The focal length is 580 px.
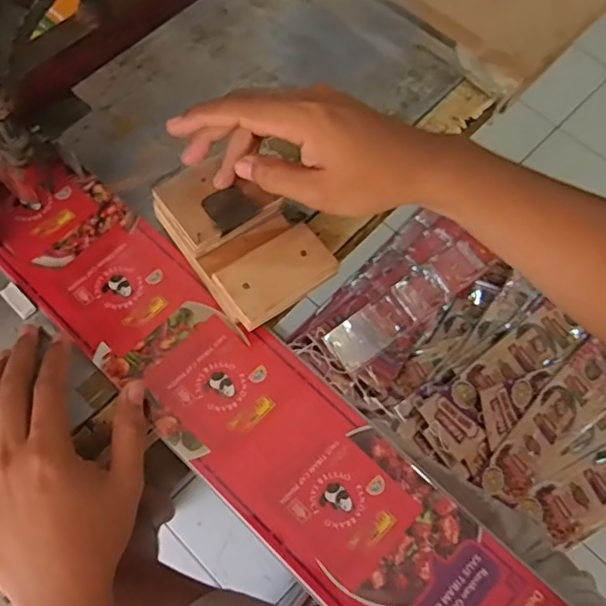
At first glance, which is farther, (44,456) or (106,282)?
(106,282)

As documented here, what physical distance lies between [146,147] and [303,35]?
0.19m

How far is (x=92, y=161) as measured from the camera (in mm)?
461

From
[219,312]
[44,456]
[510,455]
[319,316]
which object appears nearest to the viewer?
[44,456]

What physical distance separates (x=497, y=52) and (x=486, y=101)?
57mm

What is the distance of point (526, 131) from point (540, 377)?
0.88m

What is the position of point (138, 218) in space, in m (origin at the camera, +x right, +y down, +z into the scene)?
(-0.129, -0.065, 0.440)

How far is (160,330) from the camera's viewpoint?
1.330ft

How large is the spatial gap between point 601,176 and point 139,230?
5.522ft

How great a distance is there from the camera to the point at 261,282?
0.39 metres

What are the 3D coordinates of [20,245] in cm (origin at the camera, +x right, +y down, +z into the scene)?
(-21.6, -4.4, 42.2)

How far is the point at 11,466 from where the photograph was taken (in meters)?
0.31

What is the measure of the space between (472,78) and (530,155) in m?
1.40

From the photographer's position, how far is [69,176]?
449 millimetres

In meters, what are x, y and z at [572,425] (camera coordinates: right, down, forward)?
(0.566, 0.263, 1.280)

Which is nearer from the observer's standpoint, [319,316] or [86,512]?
[86,512]

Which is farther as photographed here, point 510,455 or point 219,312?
point 510,455

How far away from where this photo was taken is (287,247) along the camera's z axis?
0.41 m

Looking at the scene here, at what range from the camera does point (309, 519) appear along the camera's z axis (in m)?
0.36

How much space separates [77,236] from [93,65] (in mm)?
130

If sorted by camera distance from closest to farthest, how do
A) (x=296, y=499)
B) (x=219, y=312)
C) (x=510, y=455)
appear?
(x=296, y=499) < (x=219, y=312) < (x=510, y=455)

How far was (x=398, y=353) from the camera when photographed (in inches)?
53.31

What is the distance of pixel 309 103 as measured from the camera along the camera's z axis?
1.166 feet
